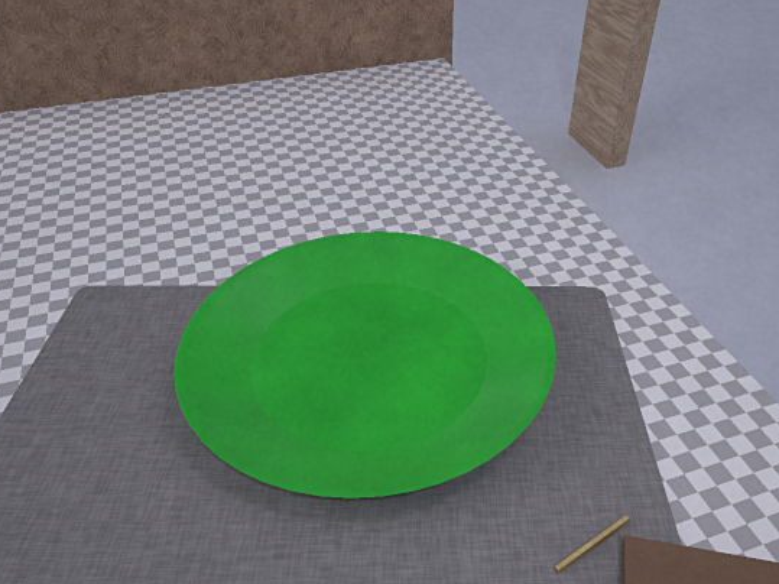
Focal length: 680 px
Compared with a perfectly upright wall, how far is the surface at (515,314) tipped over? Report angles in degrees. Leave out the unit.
67
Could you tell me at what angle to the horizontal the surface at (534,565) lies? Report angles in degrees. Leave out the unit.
0
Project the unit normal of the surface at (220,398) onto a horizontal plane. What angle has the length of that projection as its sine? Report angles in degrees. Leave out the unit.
22
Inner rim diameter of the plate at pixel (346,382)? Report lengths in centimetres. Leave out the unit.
25.2
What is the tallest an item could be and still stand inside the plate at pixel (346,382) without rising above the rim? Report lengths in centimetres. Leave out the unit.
1.8
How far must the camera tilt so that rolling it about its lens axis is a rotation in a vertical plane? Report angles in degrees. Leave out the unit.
39
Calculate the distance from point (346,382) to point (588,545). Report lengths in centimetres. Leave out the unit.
18.8
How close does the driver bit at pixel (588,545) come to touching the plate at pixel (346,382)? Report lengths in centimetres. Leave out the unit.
6.7
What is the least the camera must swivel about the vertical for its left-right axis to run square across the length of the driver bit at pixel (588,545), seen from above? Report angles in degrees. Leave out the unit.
60
